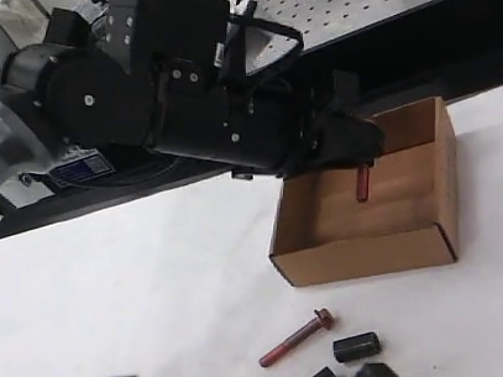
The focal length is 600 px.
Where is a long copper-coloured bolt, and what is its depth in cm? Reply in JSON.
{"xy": [323, 320], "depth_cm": 49.7}
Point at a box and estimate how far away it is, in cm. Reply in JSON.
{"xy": [410, 209], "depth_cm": 53.7}
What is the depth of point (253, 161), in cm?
43.7
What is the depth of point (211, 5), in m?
0.380
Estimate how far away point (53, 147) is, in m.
0.376
